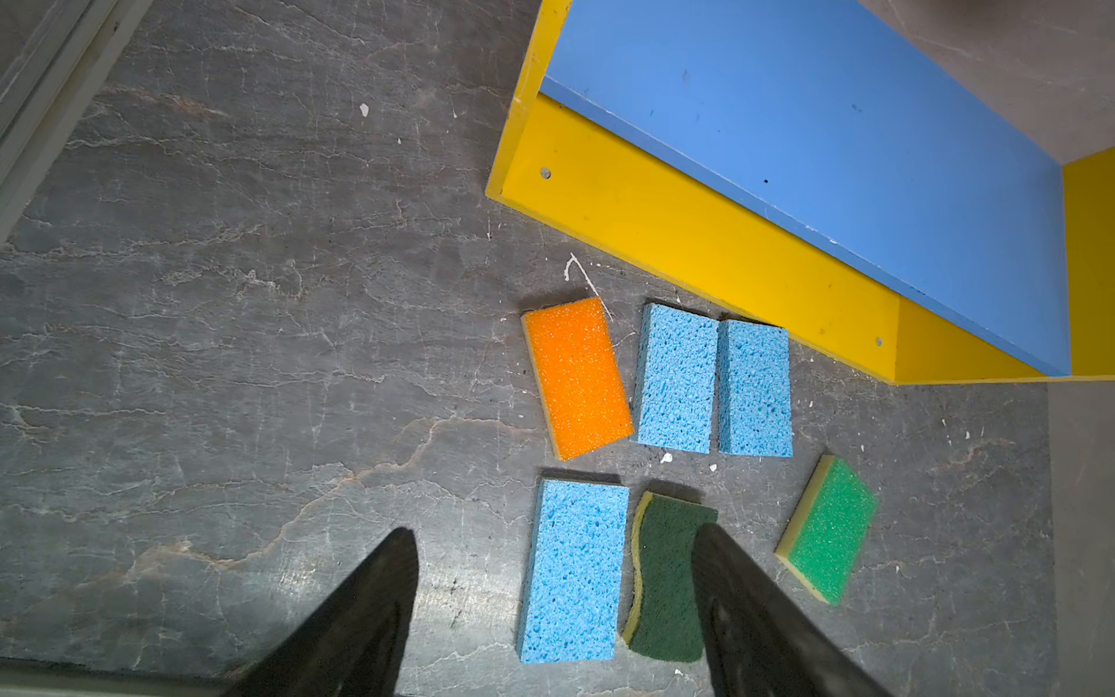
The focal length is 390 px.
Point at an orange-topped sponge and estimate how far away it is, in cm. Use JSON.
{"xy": [567, 330], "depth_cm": 32.2}
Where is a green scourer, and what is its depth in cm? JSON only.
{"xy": [664, 628], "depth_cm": 30.8}
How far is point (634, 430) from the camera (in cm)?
34.3
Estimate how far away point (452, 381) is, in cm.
30.8
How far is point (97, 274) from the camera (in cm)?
24.9
